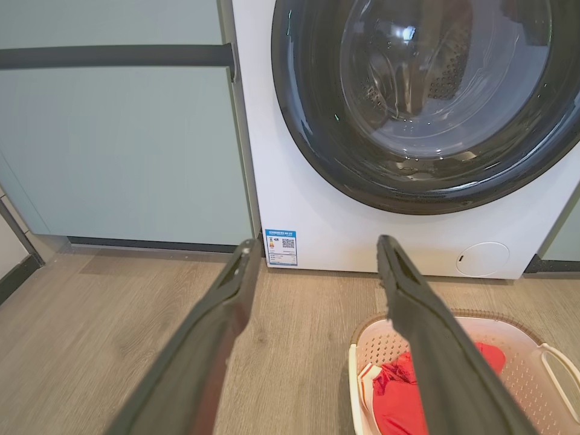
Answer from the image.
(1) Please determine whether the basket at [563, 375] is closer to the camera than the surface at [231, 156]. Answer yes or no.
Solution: Yes
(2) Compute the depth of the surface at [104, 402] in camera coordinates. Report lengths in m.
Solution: Approximately 0.541 metres
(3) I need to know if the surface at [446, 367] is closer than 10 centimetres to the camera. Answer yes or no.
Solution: Yes
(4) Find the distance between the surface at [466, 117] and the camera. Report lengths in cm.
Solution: Approximately 45.1 centimetres
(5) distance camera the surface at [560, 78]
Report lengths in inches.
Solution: Approximately 14.4 inches
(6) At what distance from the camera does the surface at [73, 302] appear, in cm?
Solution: Approximately 72.2 centimetres
